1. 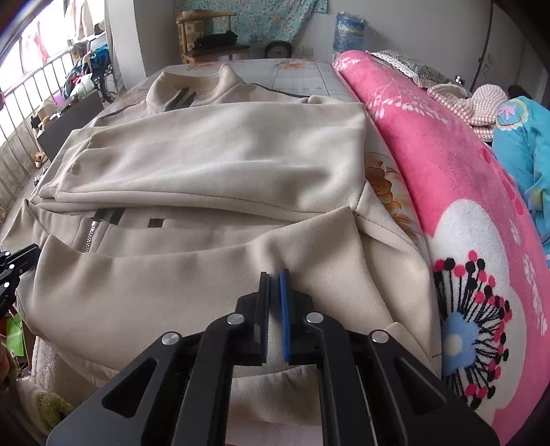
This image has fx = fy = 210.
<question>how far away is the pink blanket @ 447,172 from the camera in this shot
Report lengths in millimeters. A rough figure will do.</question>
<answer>163 mm</answer>
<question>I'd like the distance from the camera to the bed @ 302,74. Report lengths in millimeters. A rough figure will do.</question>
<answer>388 mm</answer>
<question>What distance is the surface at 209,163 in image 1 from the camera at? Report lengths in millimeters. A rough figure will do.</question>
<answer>173 mm</answer>
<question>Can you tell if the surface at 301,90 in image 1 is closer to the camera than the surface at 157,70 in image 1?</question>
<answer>yes</answer>
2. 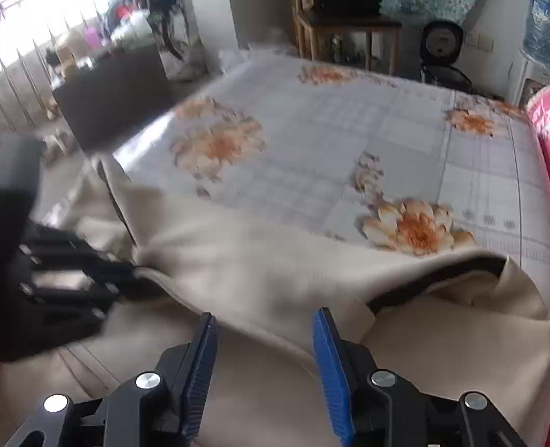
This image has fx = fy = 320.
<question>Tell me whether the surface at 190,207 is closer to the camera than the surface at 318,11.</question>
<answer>yes</answer>
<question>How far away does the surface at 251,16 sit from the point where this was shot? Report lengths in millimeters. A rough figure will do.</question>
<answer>1519 mm</answer>
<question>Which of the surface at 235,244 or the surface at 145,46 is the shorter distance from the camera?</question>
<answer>the surface at 235,244</answer>
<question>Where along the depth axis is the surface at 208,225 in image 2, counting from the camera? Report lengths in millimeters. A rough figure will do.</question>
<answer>269 mm</answer>
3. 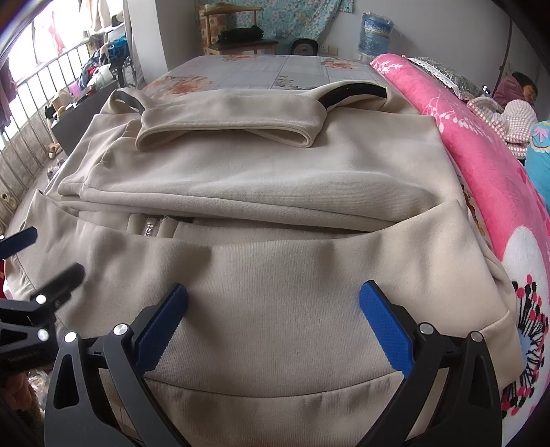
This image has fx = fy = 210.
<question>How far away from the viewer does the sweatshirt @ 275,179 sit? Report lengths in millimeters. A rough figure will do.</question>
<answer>138 mm</answer>
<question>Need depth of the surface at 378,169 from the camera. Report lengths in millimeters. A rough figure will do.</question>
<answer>148 mm</answer>
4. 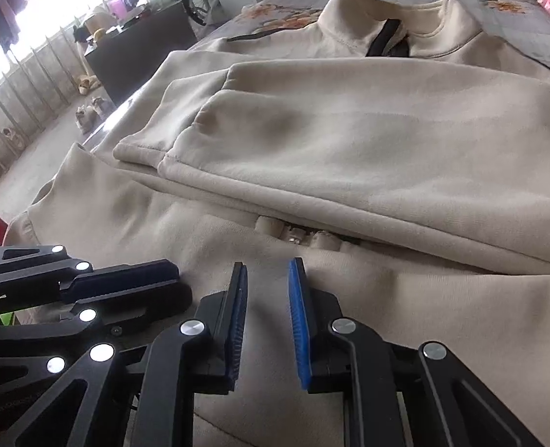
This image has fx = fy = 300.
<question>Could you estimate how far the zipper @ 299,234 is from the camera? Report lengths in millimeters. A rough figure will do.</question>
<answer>147 mm</answer>
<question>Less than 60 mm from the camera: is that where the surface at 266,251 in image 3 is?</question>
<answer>no</answer>
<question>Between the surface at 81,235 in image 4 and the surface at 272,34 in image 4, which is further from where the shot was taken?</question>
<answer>the surface at 272,34 in image 4</answer>
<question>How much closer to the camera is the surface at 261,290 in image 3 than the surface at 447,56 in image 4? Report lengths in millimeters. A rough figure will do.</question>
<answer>99 mm</answer>
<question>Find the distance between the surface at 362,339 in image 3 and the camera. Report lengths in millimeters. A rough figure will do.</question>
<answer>93 mm</answer>
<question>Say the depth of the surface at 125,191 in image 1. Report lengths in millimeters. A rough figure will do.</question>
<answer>153 mm</answer>
